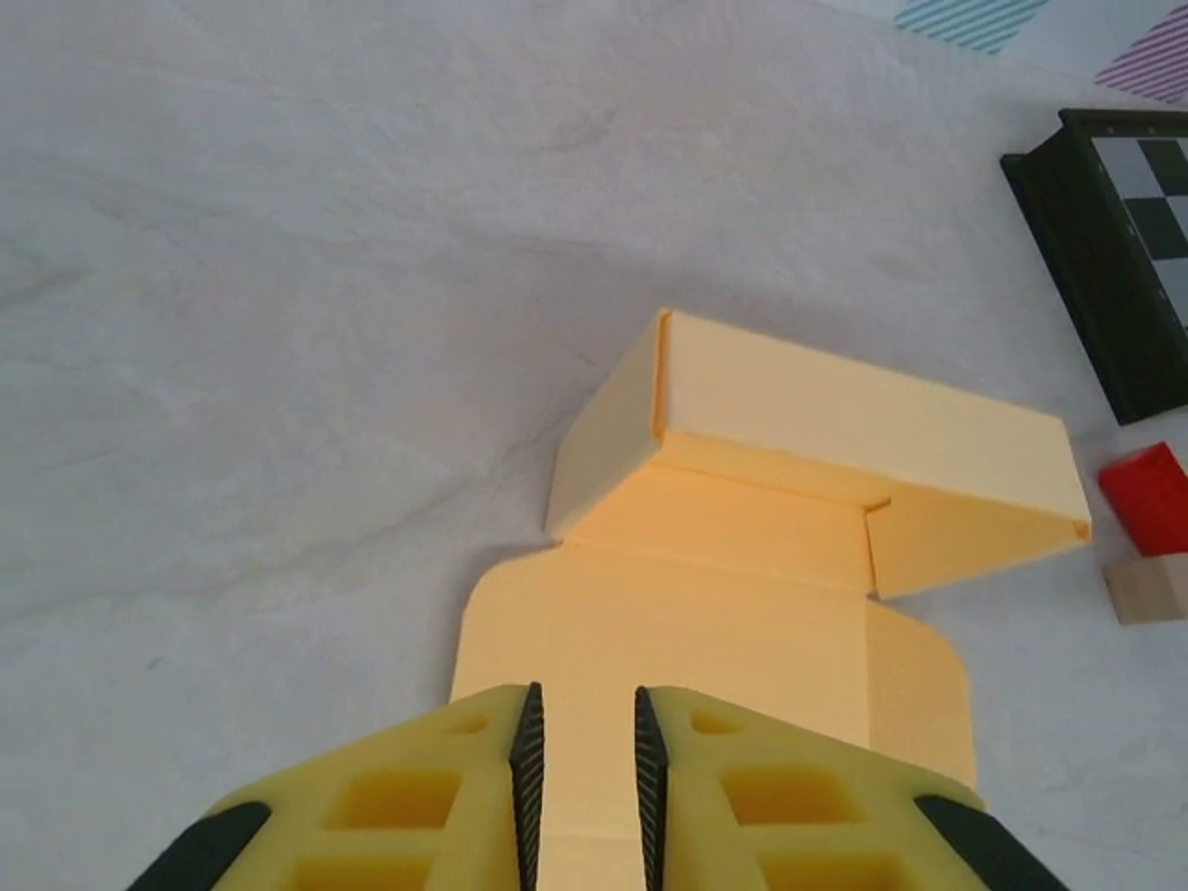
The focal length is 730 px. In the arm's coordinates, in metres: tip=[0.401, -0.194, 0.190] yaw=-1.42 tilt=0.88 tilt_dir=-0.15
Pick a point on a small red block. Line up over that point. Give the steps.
Small red block: pixel (1146, 498)
Where the gripper would land: (414, 728)
Gap right in the image ≈ 0.356 m
Gap up in the image ≈ 0.108 m
Image right, in the arm's axes = (cos(yaw), sin(yaw)) = (cos(-1.42), sin(-1.42)) = (0.150, -0.989)
Image up, in the arm's axes = (-sin(yaw), cos(yaw)) = (0.989, 0.150)
Move = gap right * image right + gap up * image up = 0.356 * (0.150, -0.989) + 0.108 * (0.989, 0.150) = (0.160, -0.336) m
Goal = tip + move = (0.401, -0.194) + (0.160, -0.336) = (0.561, -0.530) m
Distance to move = sqrt(0.160^2 + (-0.336)^2) = 0.372 m
Lined up to begin with (within 0.02 m)? 0.372 >= 0.02, so no
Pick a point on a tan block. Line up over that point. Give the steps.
Tan block: pixel (1151, 587)
Where the gripper would land: (414, 728)
Gap right in the image ≈ 0.340 m
Gap up in the image ≈ 0.061 m
Image right, in the arm's axes = (cos(yaw), sin(yaw)) = (cos(-1.42), sin(-1.42)) = (0.150, -0.989)
Image up, in the arm's axes = (-sin(yaw), cos(yaw)) = (0.989, 0.150)
Move = gap right * image right + gap up * image up = 0.340 * (0.150, -0.989) + 0.061 * (0.989, 0.150) = (0.111, -0.327) m
Goal = tip + move = (0.401, -0.194) + (0.111, -0.327) = (0.512, -0.521) m
Distance to move = sqrt(0.111^2 + (-0.327)^2) = 0.345 m
Lined up to begin with (within 0.02 m)? 0.345 >= 0.02, so no
